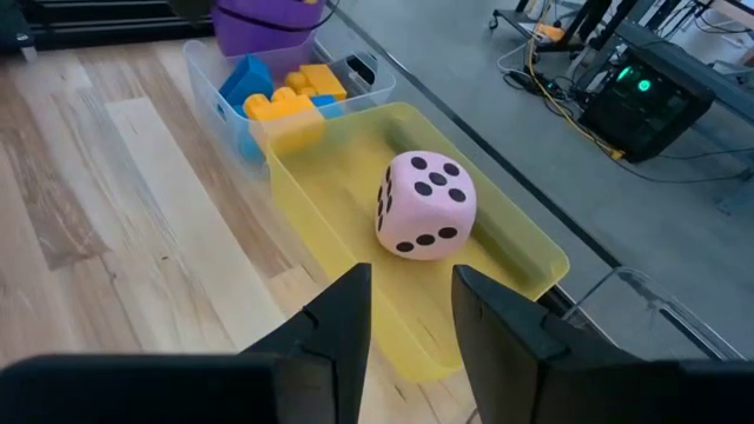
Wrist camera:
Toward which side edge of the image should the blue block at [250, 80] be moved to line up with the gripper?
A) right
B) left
A)

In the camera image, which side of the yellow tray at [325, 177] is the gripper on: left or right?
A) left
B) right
B)

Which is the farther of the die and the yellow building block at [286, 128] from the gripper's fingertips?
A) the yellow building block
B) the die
A)

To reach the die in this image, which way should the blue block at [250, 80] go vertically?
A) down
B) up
A)

